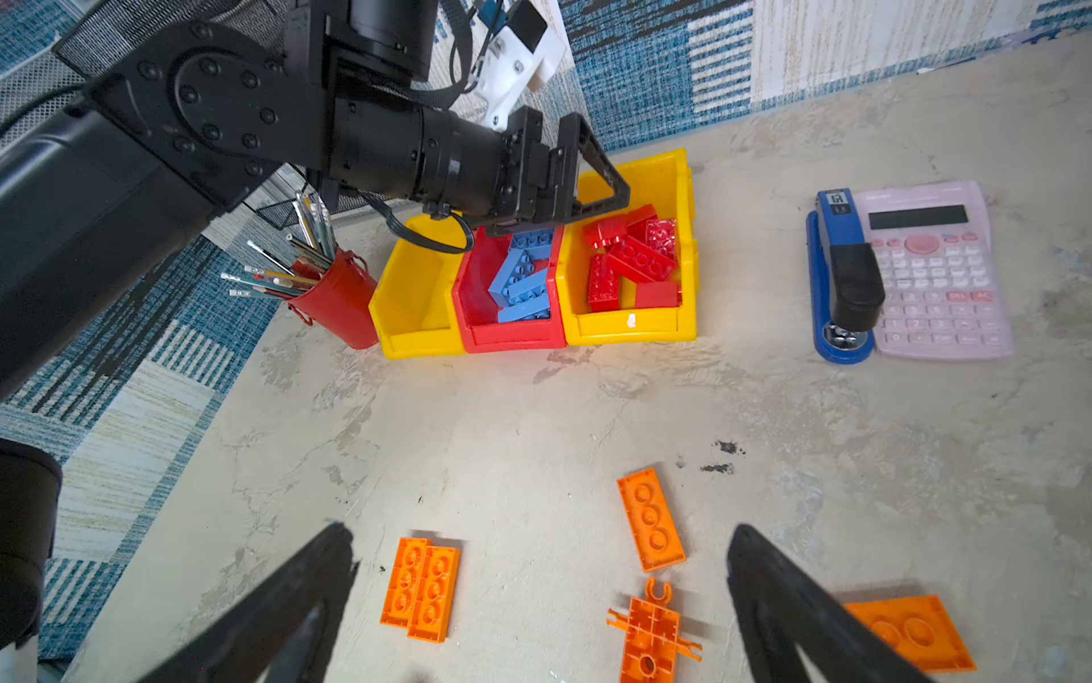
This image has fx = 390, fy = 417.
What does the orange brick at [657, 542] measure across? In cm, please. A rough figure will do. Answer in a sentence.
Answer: A grasp on the orange brick at [657, 542] requires a jaw opening of about 3 cm.
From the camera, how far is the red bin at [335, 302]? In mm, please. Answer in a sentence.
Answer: The range from the camera to the red bin at [335, 302] is 489 mm.
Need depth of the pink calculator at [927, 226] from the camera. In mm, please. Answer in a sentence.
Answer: The range from the camera to the pink calculator at [927, 226] is 316 mm.
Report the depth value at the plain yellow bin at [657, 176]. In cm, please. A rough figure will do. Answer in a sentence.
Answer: The distance between the lens and the plain yellow bin at [657, 176] is 40 cm.
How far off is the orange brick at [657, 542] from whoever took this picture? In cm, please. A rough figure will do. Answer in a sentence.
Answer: Seen from the camera, the orange brick at [657, 542] lies at a depth of 29 cm.
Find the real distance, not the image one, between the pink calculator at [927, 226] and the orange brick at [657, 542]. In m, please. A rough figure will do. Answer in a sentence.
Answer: The direct distance between the pink calculator at [927, 226] and the orange brick at [657, 542] works out to 0.33 m.
